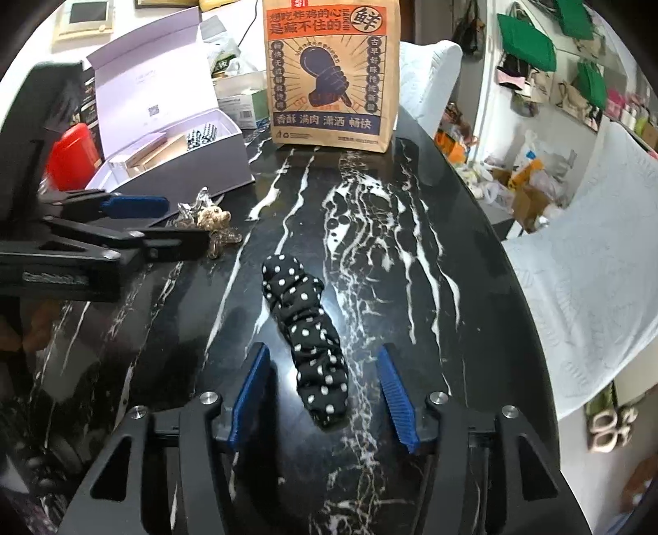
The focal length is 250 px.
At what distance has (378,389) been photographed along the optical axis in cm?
11.7

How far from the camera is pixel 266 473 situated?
0.092m

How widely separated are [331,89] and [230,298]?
25.5 centimetres

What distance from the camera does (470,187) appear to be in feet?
4.786

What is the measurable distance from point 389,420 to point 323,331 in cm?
5.5

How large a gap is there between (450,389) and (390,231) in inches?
4.85

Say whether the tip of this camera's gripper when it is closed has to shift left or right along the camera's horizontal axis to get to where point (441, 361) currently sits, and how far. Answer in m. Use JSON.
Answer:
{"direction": "right", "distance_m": 0.063}

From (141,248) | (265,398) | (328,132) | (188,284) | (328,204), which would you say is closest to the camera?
(141,248)

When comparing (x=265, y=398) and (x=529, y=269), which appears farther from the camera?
(x=529, y=269)

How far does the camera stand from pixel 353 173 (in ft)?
0.815

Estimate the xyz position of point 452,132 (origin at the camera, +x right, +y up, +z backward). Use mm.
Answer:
(997, 1149, -1527)

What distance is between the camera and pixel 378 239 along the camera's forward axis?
0.183 meters

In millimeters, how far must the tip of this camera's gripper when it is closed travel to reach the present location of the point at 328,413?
35

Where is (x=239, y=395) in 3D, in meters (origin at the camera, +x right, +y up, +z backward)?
(-0.029, -0.039, -0.077)

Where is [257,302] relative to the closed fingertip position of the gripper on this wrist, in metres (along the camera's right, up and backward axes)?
(-0.043, 0.023, -0.025)

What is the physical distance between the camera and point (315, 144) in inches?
11.64

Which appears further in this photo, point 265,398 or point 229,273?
point 229,273

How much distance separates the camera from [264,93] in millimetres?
358

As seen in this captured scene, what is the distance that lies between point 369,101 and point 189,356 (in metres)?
0.300

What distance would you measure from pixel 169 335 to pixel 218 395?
9.3 cm

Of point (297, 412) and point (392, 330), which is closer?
point (297, 412)

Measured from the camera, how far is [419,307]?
14.5 cm

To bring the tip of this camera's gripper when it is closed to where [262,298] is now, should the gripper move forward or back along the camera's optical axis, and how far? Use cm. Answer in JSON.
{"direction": "forward", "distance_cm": 2.7}

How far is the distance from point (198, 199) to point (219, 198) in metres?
0.059

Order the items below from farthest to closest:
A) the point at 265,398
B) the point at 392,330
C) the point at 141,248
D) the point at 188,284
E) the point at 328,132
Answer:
the point at 328,132, the point at 188,284, the point at 392,330, the point at 265,398, the point at 141,248

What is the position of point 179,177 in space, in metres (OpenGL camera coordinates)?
(-0.142, 0.101, -0.206)

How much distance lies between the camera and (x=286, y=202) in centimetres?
22.0
